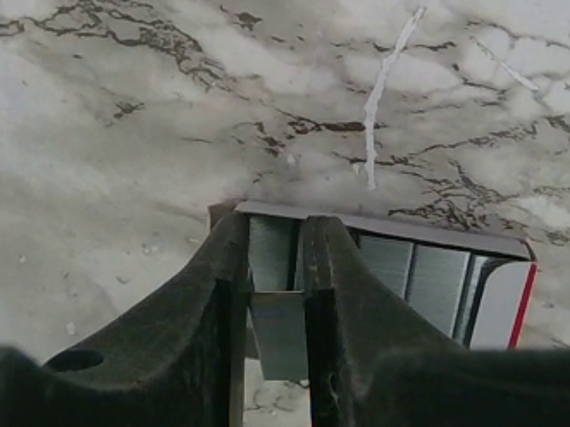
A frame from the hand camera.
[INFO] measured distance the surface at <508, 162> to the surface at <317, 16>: 0.05 meters
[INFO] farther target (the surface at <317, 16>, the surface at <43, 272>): the surface at <43, 272>
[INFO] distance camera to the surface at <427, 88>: 0.14 meters
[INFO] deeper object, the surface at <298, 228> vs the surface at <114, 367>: the surface at <298, 228>
